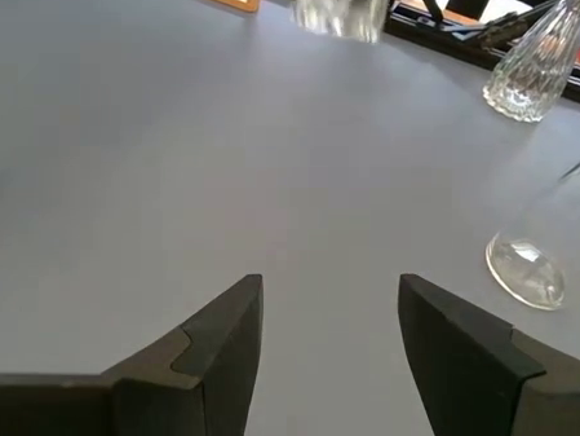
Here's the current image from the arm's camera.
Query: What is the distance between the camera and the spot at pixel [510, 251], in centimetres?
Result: 26.9 cm.
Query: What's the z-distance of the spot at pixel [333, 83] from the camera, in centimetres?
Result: 39.4 cm.
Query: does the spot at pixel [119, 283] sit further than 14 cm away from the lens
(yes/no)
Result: Yes.
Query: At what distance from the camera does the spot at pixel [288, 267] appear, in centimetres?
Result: 23.6 cm.
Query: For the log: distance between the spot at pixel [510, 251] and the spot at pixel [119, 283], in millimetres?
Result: 236 mm.
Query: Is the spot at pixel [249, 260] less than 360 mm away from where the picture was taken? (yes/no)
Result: Yes.
